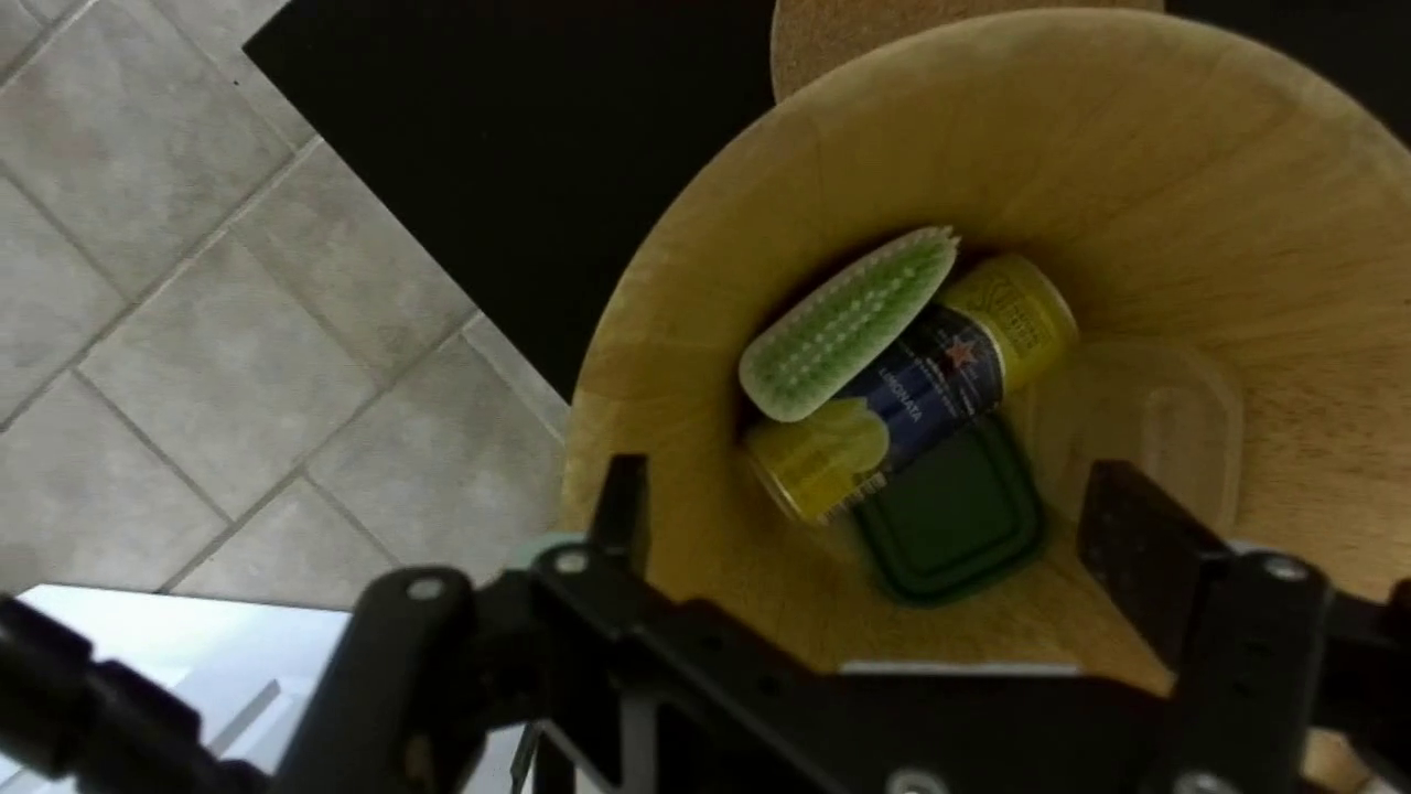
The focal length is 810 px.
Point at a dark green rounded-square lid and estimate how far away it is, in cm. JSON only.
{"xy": [958, 517], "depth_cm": 39.8}
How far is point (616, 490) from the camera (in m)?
0.140
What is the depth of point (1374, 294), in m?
0.269
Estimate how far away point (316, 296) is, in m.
1.186
